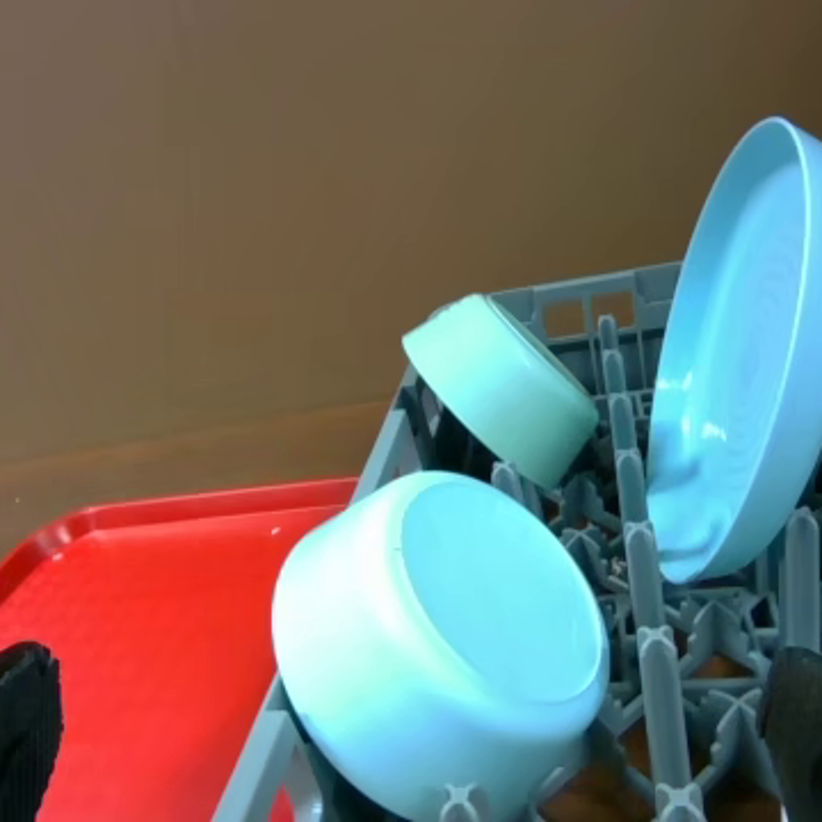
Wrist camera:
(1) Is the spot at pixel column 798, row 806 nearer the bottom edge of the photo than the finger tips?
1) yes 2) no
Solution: 1) yes
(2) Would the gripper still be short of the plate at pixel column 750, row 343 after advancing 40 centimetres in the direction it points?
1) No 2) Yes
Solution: 1) No
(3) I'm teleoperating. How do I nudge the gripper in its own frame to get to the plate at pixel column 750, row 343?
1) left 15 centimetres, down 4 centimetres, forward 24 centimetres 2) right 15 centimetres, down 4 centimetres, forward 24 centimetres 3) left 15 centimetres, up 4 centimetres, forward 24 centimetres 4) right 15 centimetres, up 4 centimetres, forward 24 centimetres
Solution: 2) right 15 centimetres, down 4 centimetres, forward 24 centimetres
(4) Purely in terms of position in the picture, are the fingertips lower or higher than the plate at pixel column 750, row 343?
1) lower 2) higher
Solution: 1) lower
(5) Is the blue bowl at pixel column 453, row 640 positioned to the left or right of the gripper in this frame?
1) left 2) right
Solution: 2) right
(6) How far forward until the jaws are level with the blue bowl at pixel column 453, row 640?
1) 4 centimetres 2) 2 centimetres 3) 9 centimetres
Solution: 3) 9 centimetres
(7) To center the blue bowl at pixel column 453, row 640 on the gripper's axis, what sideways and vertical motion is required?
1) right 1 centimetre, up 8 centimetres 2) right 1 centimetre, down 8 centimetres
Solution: 2) right 1 centimetre, down 8 centimetres
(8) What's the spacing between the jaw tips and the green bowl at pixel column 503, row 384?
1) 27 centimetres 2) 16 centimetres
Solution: 1) 27 centimetres
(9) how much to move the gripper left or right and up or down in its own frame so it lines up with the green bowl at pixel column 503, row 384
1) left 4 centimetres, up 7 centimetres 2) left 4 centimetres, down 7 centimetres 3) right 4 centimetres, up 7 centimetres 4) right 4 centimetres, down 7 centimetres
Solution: 4) right 4 centimetres, down 7 centimetres
